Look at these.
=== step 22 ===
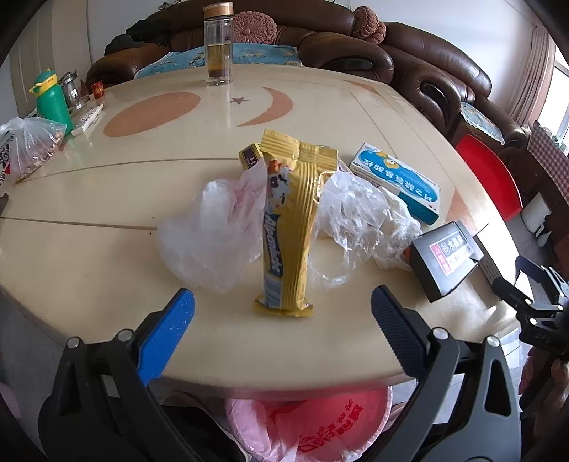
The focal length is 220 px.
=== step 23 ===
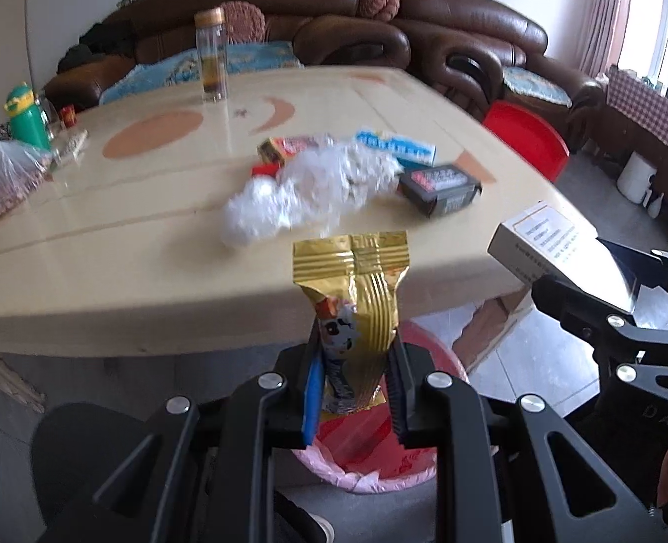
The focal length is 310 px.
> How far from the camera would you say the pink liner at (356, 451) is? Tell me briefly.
It's 53.9 cm away.
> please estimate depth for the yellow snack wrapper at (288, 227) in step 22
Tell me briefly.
About 10.1 cm from the camera.
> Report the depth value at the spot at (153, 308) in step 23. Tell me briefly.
Roughly 22.4 cm.
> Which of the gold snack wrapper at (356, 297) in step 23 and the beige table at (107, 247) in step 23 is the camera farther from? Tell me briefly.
The beige table is more distant.
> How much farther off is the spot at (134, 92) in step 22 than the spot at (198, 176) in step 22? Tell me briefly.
Around 19.7 cm deeper.
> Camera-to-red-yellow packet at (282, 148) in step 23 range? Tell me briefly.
33.0 cm from the camera.
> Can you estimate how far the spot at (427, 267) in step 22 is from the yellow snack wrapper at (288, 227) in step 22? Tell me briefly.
Roughly 10.4 cm.
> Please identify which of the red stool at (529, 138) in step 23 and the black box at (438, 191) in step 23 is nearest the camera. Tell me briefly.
The black box is closer to the camera.
